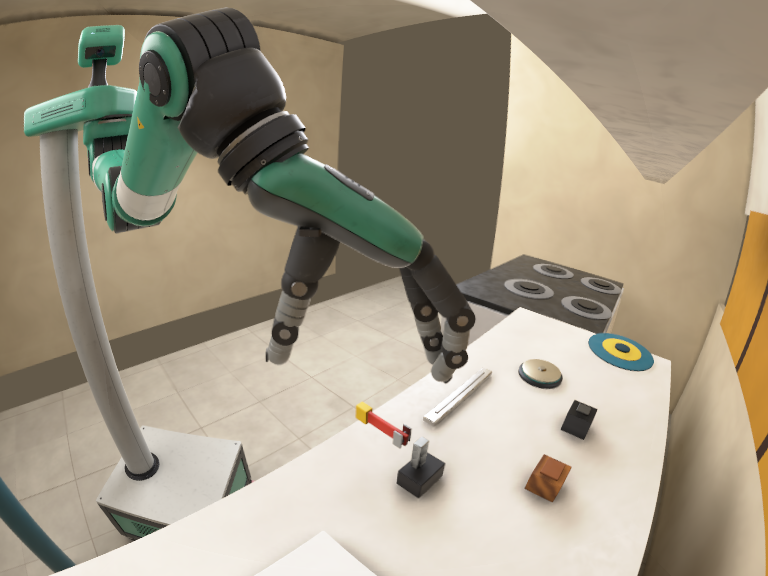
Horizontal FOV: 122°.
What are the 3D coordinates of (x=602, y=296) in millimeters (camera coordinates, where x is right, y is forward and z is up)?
(1040, 1502, -40)

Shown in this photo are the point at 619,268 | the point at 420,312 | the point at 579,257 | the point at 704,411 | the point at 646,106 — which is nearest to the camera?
the point at 646,106

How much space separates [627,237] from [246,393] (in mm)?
2581

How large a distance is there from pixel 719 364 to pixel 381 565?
1.887m

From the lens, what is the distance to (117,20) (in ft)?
5.338

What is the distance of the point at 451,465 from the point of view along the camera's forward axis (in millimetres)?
599

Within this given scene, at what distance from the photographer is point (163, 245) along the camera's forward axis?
101.75 inches

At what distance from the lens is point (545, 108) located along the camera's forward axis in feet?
6.717

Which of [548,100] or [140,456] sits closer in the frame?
[140,456]

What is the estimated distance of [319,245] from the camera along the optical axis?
0.266 metres

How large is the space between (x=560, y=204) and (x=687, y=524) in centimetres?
199.6

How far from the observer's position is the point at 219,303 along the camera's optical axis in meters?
3.147

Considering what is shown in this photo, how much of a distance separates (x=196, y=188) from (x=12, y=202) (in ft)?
5.147

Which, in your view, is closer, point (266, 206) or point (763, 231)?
point (266, 206)

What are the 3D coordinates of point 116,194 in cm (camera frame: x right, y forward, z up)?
(-32.9, 34.8, 11.5)

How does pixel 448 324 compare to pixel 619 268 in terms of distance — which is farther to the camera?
pixel 619 268

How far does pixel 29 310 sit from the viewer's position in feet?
5.860

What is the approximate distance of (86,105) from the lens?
546 mm

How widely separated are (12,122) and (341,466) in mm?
2973

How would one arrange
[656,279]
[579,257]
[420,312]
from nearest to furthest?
1. [420,312]
2. [656,279]
3. [579,257]

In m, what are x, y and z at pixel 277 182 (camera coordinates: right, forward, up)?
(-0.063, 0.202, 0.063)

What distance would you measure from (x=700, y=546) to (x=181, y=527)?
141.3 cm

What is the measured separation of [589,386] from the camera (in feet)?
2.704
